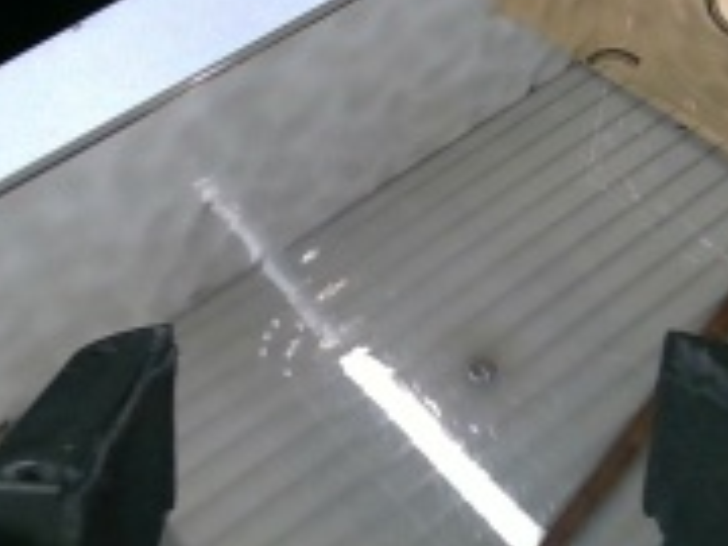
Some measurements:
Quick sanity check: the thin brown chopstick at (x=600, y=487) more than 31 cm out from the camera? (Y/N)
N

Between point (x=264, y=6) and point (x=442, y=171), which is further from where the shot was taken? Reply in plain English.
Checking point (x=442, y=171) against point (x=264, y=6), the farther from the camera turns out to be point (x=264, y=6).

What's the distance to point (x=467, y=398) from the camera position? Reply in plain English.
Point (x=467, y=398) sits 24.1 cm from the camera.

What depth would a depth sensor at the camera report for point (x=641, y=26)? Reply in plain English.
The image puts point (x=641, y=26) at a depth of 30.5 cm.

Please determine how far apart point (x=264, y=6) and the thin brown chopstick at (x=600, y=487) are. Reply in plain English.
As the crow flies, point (x=264, y=6) to the thin brown chopstick at (x=600, y=487) is 22.7 cm.

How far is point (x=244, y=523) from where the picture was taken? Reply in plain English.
From where the picture was taken, point (x=244, y=523) is about 22.5 cm away.

